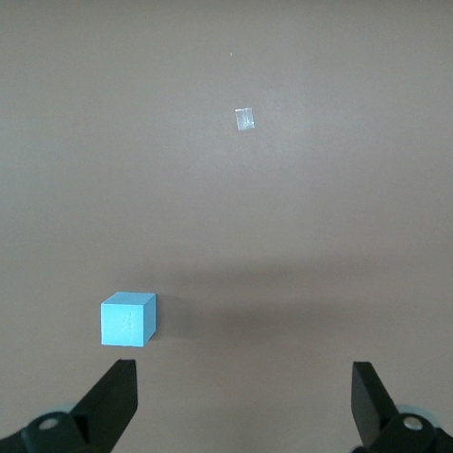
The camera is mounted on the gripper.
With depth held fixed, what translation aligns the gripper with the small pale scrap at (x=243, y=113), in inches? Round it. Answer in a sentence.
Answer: To aim the arm at the small pale scrap at (x=243, y=113), jog it 1 inch left and 8 inches up.
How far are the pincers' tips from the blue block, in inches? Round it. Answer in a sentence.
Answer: The blue block lies roughly 16 inches from the fingertips.
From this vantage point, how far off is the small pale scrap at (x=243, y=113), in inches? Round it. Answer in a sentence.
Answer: Along the camera's viewing axis, the small pale scrap at (x=243, y=113) is 21 inches out.
